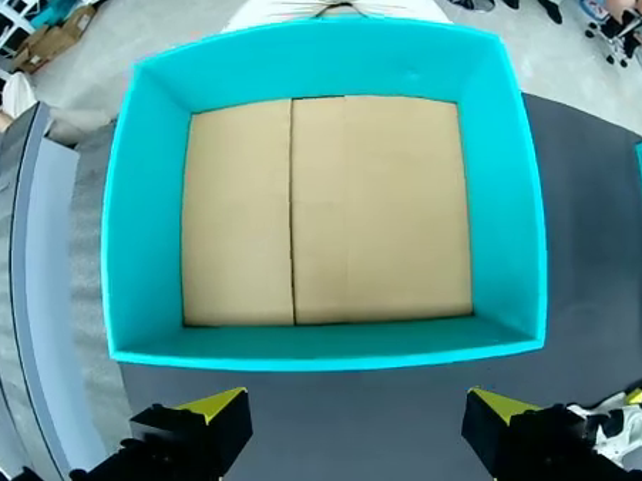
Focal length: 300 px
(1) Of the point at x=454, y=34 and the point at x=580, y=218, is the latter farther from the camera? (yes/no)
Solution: Yes
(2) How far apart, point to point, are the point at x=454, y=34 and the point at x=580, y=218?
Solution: 31.2 cm
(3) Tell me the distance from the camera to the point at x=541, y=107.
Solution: 33.8 cm
